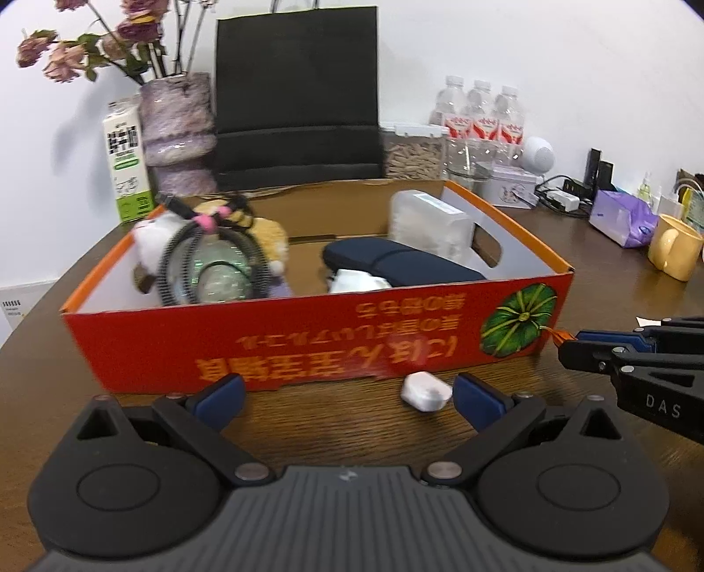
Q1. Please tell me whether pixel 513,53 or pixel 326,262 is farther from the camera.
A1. Pixel 513,53.

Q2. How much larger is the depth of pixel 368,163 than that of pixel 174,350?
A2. 327 mm.

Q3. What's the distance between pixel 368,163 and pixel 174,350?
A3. 424 mm.

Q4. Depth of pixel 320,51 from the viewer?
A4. 393 mm.

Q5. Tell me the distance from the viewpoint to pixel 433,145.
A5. 488 mm.

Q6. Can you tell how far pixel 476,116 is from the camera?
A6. 522 mm.

